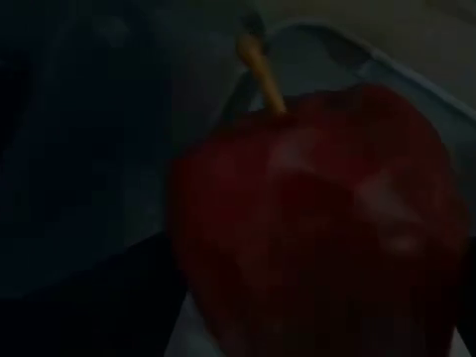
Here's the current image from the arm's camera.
What is the current distance between the fingertips and the small red apple seen at [322, 218]? Use a full sentence.

Distance from the claw tips to the small red apple seen at [322, 218] is estimated at 4.0 centimetres.

